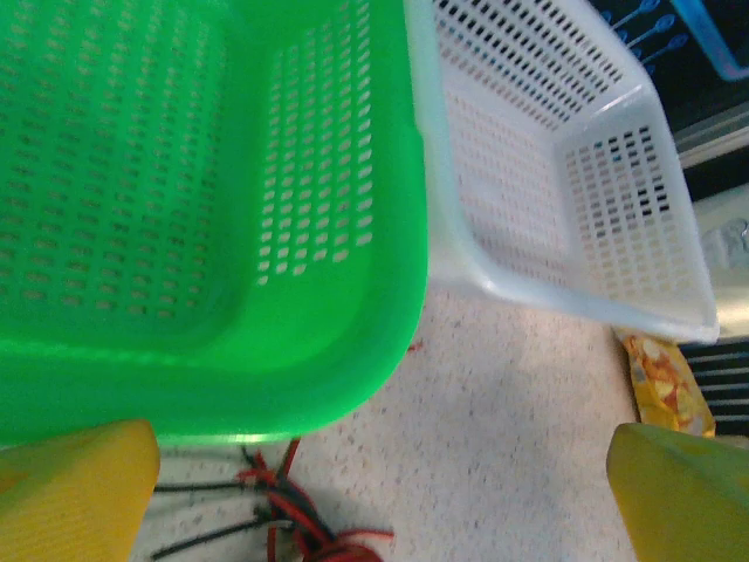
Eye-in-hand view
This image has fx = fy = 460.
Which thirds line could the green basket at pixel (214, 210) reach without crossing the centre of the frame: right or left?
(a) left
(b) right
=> a
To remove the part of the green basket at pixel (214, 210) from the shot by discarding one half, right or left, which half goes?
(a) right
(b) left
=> b
